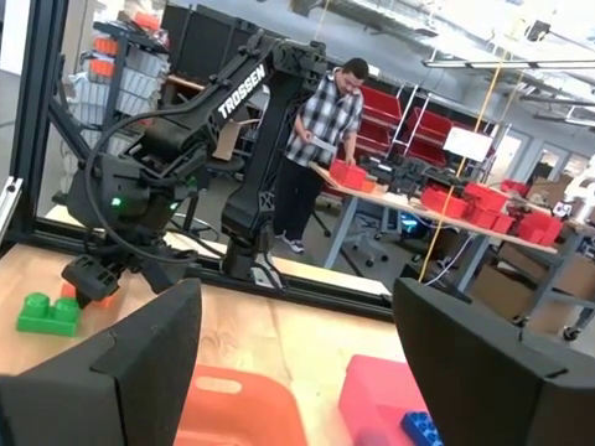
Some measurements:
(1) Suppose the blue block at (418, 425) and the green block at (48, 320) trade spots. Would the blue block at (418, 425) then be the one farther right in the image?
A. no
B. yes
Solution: A.
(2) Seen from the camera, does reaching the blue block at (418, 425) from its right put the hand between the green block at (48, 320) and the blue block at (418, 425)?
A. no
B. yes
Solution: A.
